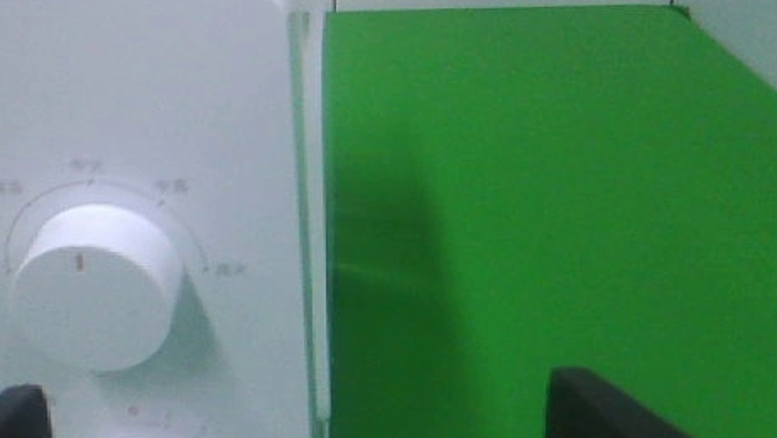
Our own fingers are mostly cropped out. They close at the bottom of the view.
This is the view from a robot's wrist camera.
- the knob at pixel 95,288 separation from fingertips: 8 cm
